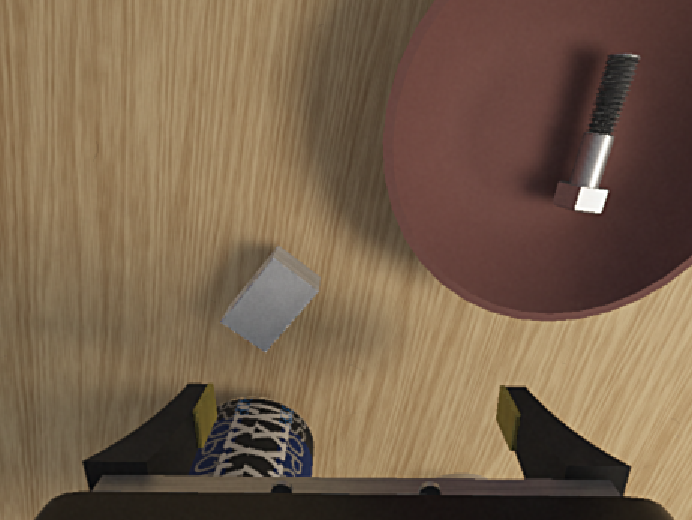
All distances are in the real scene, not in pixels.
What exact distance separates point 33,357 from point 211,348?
0.07 metres

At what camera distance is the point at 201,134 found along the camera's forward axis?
16.5 cm

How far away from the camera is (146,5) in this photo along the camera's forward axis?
0.15 m

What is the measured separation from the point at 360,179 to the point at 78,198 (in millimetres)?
105

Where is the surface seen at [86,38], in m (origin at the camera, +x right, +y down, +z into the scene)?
(-0.086, -0.073, 0.155)

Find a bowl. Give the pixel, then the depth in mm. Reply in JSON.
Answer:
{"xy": [535, 92], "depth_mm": 157}

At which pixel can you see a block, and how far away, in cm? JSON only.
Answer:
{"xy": [271, 298], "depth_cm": 16.8}

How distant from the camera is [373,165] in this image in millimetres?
169

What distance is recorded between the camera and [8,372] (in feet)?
0.64

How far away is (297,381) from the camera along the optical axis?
0.20m

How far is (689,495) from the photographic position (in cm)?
22.2

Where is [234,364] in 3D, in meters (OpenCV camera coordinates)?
(-0.048, 0.045, 0.195)

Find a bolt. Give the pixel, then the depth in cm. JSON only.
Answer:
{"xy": [598, 138], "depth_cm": 14.9}

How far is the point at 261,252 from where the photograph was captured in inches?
7.06

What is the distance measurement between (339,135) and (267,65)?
3.4cm

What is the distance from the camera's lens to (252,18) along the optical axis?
0.503 feet
